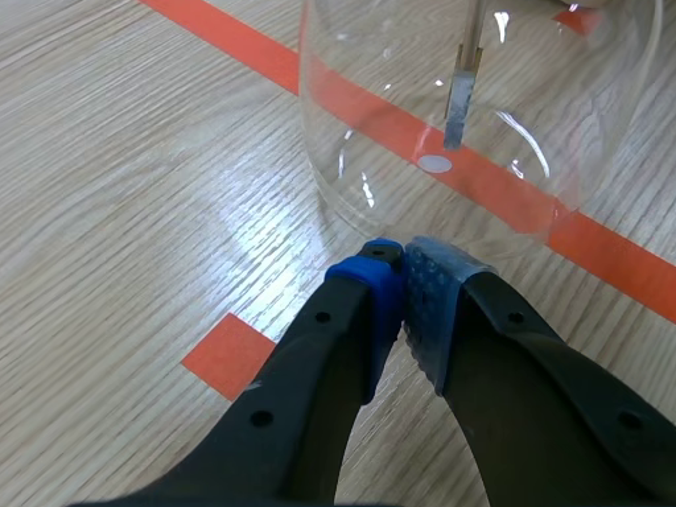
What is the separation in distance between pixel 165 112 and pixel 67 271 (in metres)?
0.072

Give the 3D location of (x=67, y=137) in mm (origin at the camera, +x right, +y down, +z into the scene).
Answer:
(-100, -43, 195)

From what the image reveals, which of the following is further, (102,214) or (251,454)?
(102,214)

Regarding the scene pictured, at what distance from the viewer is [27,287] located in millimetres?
161

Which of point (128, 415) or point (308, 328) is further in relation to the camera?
point (128, 415)

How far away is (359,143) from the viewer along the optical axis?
0.189m

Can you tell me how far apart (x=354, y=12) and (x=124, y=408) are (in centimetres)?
18.8

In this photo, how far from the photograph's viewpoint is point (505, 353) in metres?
0.103

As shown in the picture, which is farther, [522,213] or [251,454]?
[522,213]

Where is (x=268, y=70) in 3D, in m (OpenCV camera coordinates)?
(-0.028, -0.075, 0.213)

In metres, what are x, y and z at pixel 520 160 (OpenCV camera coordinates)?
(0.066, -0.034, 0.184)

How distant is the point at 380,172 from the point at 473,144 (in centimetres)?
3.7

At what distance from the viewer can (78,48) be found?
224 mm

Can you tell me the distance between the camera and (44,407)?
0.142m

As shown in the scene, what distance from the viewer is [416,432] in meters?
0.135

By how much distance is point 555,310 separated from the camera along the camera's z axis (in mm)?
153

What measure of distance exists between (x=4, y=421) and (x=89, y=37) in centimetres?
16.5

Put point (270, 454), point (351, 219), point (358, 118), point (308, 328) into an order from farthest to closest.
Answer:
1. point (358, 118)
2. point (351, 219)
3. point (308, 328)
4. point (270, 454)

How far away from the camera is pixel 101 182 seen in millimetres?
182

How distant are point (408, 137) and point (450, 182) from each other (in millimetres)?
25

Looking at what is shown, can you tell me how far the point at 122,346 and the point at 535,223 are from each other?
0.436 feet

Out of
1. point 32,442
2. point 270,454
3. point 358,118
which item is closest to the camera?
point 270,454

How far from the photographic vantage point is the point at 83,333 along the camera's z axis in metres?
0.153
